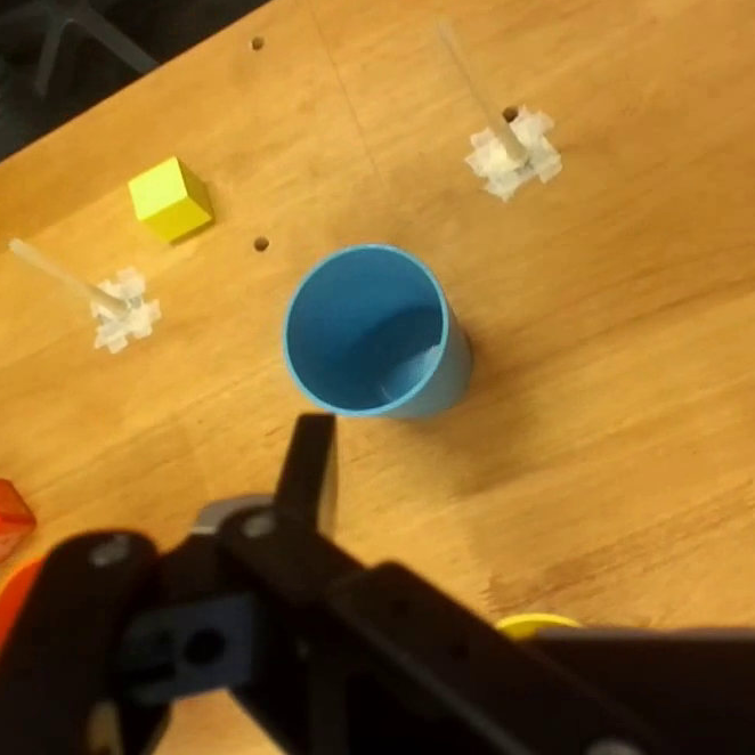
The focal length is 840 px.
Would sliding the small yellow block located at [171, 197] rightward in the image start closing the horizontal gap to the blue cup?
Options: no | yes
yes
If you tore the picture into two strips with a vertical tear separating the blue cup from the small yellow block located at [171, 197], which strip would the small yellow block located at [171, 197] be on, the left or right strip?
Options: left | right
left
